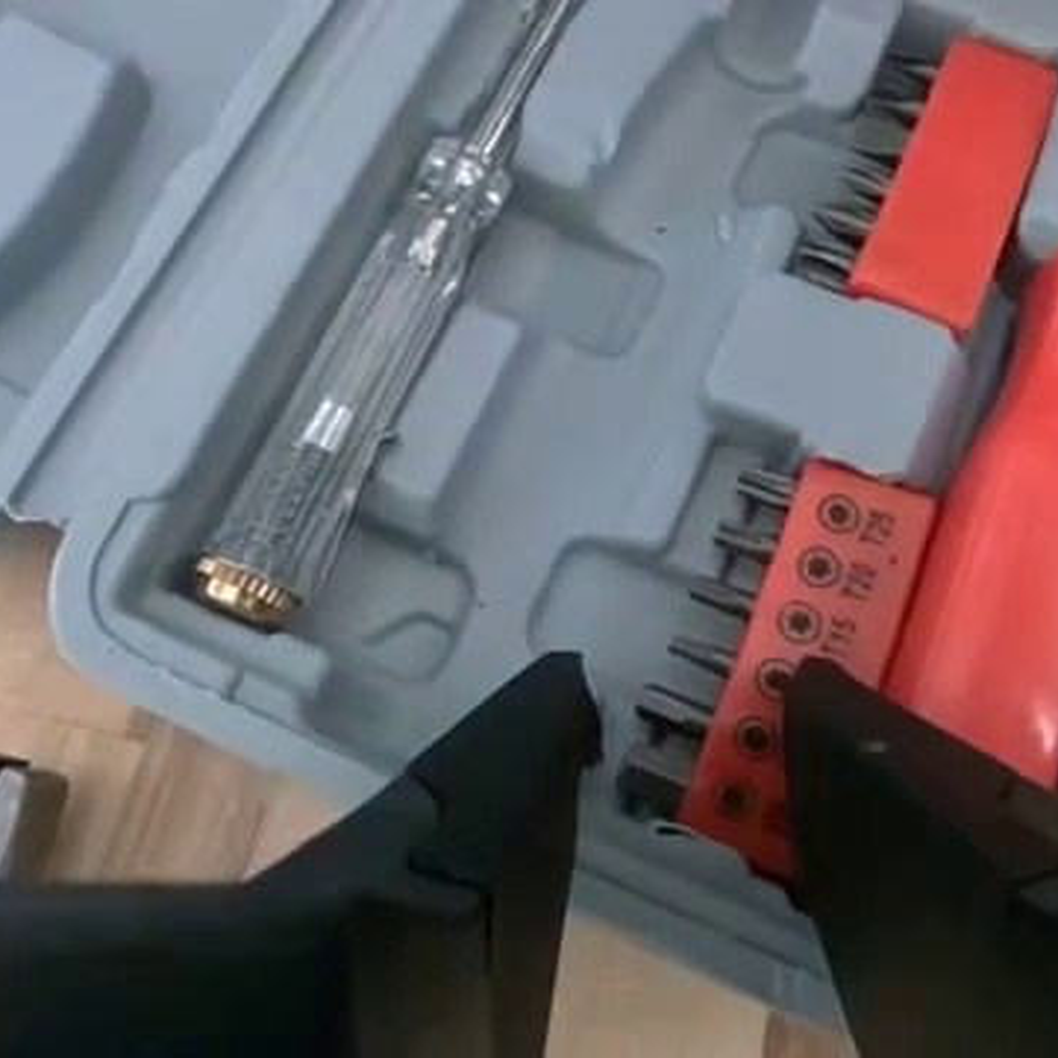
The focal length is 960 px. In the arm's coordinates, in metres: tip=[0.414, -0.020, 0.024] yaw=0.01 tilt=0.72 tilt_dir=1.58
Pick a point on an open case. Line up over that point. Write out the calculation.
Open case: pixel (536, 383)
Where the gripper would land: (691, 705)
Offset right in the picture ≈ -0.020 m
Offset up in the picture ≈ 0.044 m
Picture right, in the arm's axes = (cos(yaw), sin(yaw)) = (cos(0.01), sin(0.01)) = (1.000, 0.010)
Picture up, in the arm's axes = (-sin(yaw), cos(yaw)) = (-0.010, 1.000)
Move = offset right × picture right + offset up × picture up = -0.020 × (1.000, 0.010) + 0.044 × (-0.010, 1.000) = (-0.020, 0.044) m
New position = tip + move = (0.414, -0.020) + (-0.020, 0.044) = (0.394, 0.024) m
Distance to move = √((-0.020)² + 0.044²) = 0.048 m
Lined up to begin with (within 0.02 m)? 0.048 ≥ 0.02, so no
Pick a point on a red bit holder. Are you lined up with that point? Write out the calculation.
Red bit holder: pixel (850, 565)
Where the gripper would land: (691, 705)
Offset right in the picture ≈ 0.018 m
Offset up in the picture ≈ 0.016 m
Picture right, in the arm's axes = (cos(yaw), sin(yaw)) = (cos(0.01), sin(0.01)) = (1.000, 0.010)
Picture up, in the arm's axes = (-sin(yaw), cos(yaw)) = (-0.010, 1.000)
Move = offset right × picture right + offset up × picture up = 0.018 × (1.000, 0.010) + 0.016 × (-0.010, 1.000) = (0.018, 0.016) m
New position = tip + move = (0.414, -0.020) + (0.018, 0.016) = (0.432, -0.004) m
Distance to move = √(0.018² + 0.016²) = 0.024 m
Lined up (within 0.02 m)? 0.024 ≥ 0.02, so no
